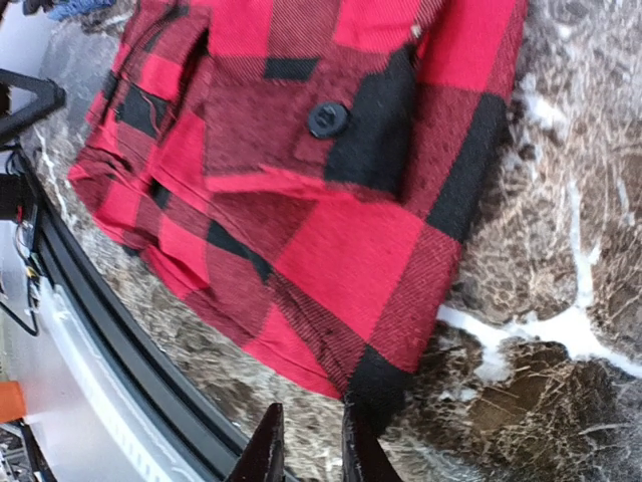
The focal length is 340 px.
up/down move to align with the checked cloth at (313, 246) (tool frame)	up 3.9 centimetres
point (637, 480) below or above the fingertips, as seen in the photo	below
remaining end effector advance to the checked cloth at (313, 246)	3.5 centimetres
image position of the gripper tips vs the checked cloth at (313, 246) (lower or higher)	lower
